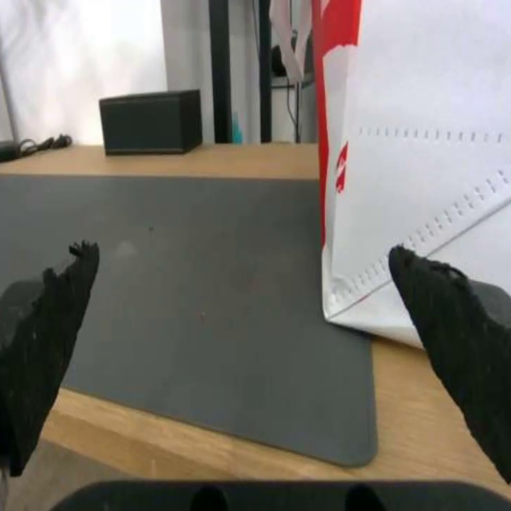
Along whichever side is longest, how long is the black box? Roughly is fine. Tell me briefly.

It's about 23 centimetres long.

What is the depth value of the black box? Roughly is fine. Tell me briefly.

Around 74 centimetres.

